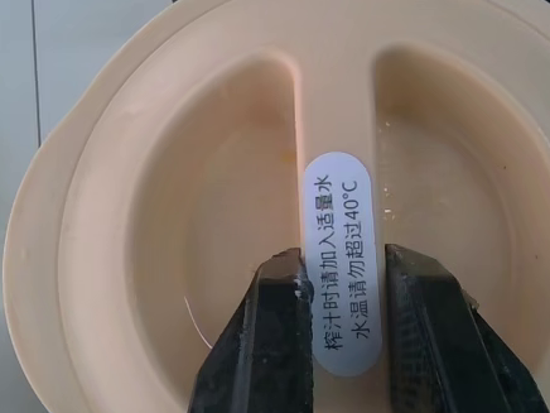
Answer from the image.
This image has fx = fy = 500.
Question: distance from the surface at (435,380) to the pale yellow lid at (133,248)? (in metres)
It may not be in the frame, in which case answer not visible.
Answer: 0.071

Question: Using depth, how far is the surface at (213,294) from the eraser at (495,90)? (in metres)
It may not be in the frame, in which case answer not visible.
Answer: not visible

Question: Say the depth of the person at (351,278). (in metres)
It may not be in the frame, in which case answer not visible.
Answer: not visible

Question: How far back from the lens is the surface at (217,366)? (in metres)
Answer: 0.069

